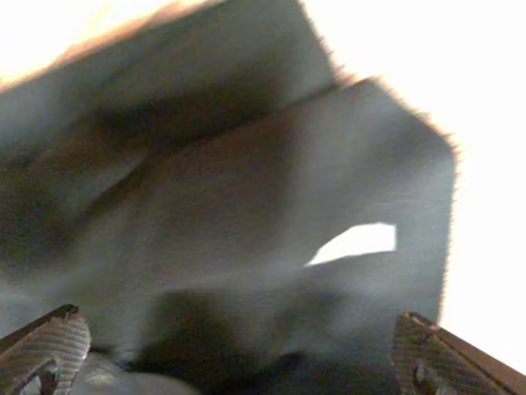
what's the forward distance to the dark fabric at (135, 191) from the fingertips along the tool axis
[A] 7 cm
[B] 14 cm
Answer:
A
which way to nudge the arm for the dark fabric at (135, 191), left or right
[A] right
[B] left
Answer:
B
